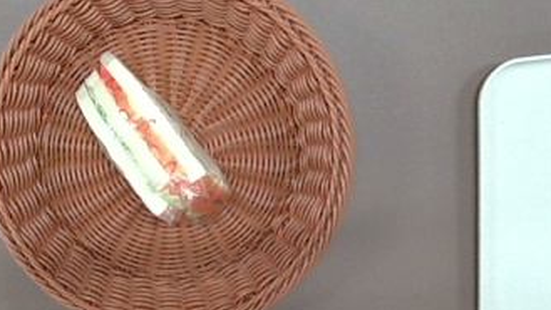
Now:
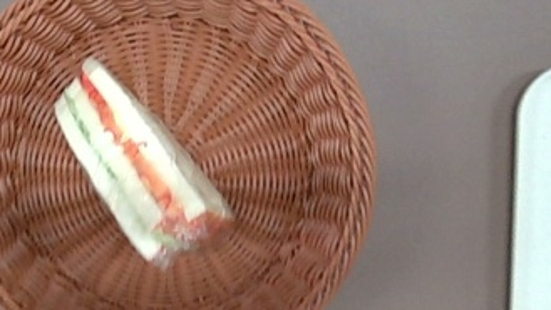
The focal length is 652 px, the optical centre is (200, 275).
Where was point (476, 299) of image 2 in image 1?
[448, 267]
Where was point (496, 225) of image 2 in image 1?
[464, 200]
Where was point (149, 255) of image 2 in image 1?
[158, 213]
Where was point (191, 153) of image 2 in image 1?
[194, 134]
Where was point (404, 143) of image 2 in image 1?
[380, 127]
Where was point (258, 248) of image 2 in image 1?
[253, 221]
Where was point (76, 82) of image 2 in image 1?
[94, 73]
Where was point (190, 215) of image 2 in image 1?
[192, 177]
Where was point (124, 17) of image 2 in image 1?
[136, 18]
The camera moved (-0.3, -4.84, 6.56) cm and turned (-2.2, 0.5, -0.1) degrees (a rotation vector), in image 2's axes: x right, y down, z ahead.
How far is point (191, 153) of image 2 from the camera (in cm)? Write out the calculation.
In image 1: (194, 134)
Lens distortion: small
Without the rotation = (194, 134) rotated by (2.2, -0.5, 0.1) degrees = (188, 108)
Shift in y = 108 - 153 = -45 px
Pixels from centre = 108 - 275 = -167 px
Depth = (focal length × move down - pixels from centre × move ahead) / shift = (652 × (-4.84) - (-167) × 6.56) / (-45) = (-3155.68 - (-1095.52)) / (-45) = -2060.16 / (-45) = 45.8 cm
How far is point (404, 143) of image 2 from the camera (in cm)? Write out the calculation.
In image 1: (380, 127)
Lens distortion: small
Without the rotation = (380, 127) rotated by (2.2, -0.5, 0.1) degrees = (376, 101)
Shift in y = 101 - 143 = -42 px
Pixels from centre = 101 - 275 = -174 px
Depth = (focal length × move down - pixels from centre × move ahead) / shift = (652 × (-4.84) - (-174) × 6.56) / (-42) = (-3155.68 - (-1141.44)) / (-42) = -2014.24 / (-42) = 48.0 cm
